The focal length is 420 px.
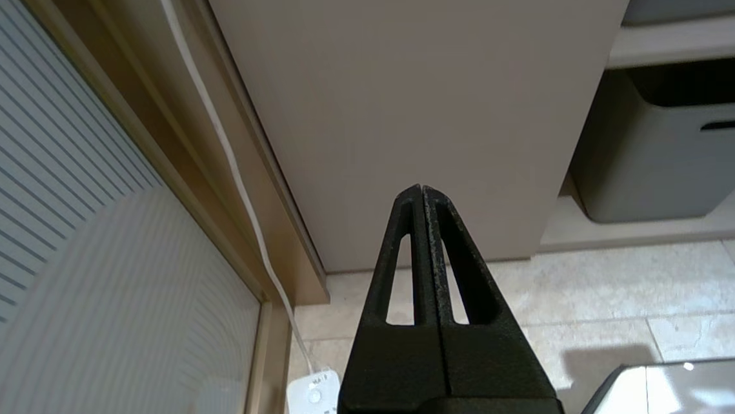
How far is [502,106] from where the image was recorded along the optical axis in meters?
0.510

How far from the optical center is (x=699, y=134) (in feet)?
1.940

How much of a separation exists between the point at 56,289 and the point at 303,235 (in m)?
0.402

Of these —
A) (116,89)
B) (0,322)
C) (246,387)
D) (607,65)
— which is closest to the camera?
(0,322)

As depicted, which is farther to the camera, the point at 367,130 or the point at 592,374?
the point at 592,374

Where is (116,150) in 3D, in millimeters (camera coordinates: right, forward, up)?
(-228, 392, 51)

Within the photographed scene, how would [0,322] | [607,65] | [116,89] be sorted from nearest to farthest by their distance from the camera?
[0,322]
[116,89]
[607,65]

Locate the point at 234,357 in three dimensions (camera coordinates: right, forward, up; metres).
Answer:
(-0.192, 0.611, -0.217)

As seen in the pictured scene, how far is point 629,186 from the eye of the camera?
2.301 ft

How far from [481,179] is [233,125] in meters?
0.352

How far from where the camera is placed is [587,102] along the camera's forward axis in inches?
19.90

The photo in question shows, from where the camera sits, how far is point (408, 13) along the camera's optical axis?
0.417m

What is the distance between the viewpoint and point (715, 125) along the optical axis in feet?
1.908

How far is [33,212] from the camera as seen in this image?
308mm

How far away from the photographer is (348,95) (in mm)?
498

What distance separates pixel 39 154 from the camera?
314 millimetres

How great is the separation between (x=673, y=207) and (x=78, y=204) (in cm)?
88.8

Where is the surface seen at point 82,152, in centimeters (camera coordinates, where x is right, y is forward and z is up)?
(-23.2, 35.2, 4.5)

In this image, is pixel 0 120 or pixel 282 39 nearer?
pixel 0 120

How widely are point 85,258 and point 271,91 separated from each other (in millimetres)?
254

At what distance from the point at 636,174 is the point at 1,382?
79.8 cm

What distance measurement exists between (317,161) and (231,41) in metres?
0.196

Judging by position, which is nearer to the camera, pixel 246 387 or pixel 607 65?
pixel 607 65
